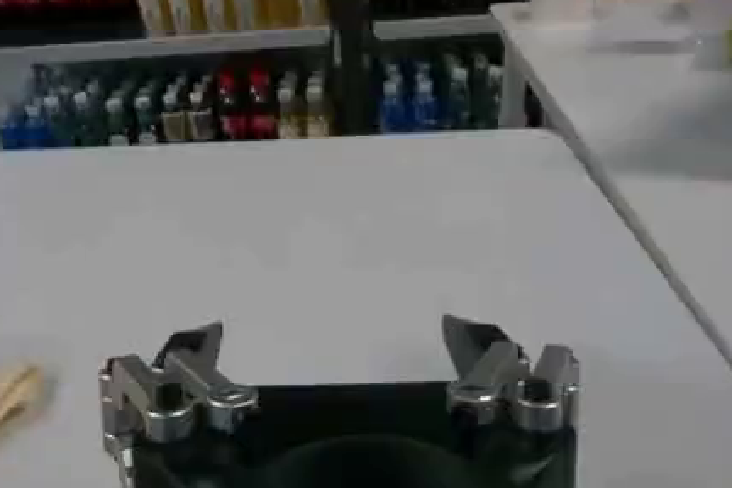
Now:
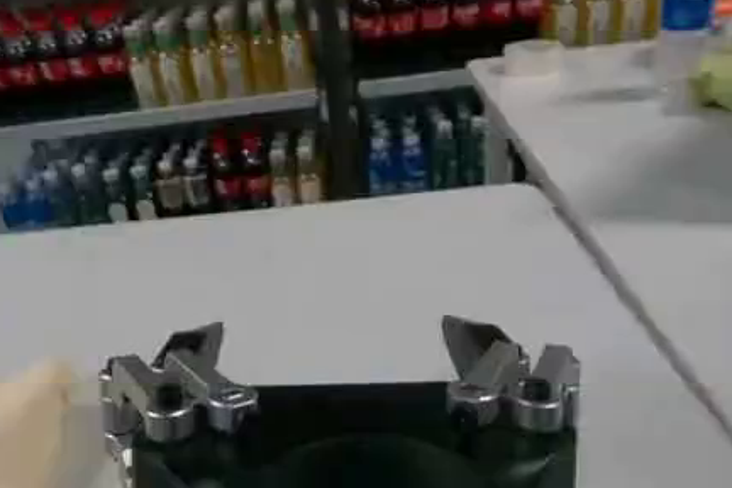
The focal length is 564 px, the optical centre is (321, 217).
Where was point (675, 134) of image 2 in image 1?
[708, 90]
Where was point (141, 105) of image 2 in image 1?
[147, 33]
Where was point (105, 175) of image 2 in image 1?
[108, 105]
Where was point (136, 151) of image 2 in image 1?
[140, 83]
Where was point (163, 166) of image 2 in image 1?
[168, 99]
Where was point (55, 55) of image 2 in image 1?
out of view
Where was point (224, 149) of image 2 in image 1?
[231, 86]
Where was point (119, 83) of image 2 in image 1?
[125, 8]
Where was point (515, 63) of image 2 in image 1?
[542, 9]
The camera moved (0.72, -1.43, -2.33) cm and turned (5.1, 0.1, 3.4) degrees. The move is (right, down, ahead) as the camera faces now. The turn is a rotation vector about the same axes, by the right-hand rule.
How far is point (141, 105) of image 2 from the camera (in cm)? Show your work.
Same point in image 1: (147, 33)
Lens distortion: small
Without the rotation = (147, 33) rotated by (-5.1, -0.1, -3.4) degrees = (141, 97)
Shift in y = 97 - 105 = -8 px, too small to triangulate
Depth by eye: about 135.8 cm
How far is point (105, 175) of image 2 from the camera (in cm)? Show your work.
Same point in image 1: (108, 105)
Lens distortion: small
Without the rotation = (108, 105) rotated by (-5.1, -0.1, -3.4) degrees = (105, 169)
Shift in y = 169 - 175 = -6 px, too small to triangulate
Depth by eye: about 143.9 cm
